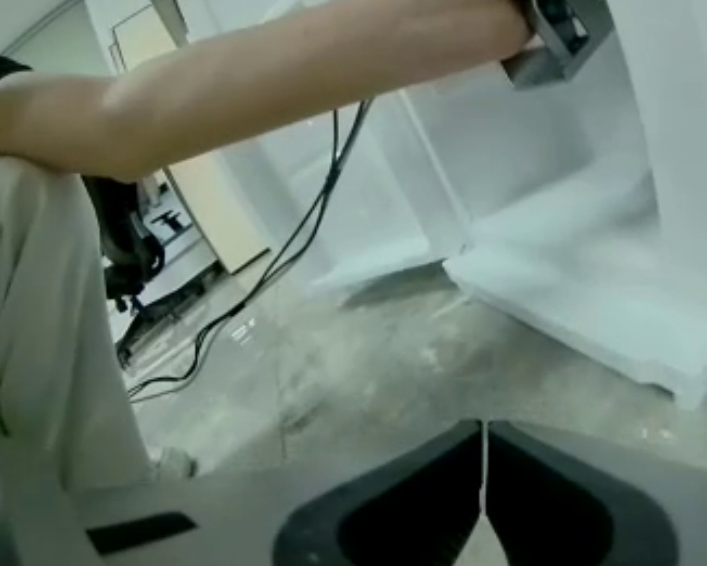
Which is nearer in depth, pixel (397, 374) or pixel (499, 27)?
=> The nearer one is pixel (499, 27).
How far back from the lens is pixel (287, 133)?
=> I'd estimate 43.1 cm.
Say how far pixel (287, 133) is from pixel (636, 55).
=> Around 41.7 cm, point to point.
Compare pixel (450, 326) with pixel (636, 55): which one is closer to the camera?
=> Should be pixel (636, 55).
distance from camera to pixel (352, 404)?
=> Pixel (352, 404) sits about 34.3 cm away.
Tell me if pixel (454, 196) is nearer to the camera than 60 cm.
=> yes
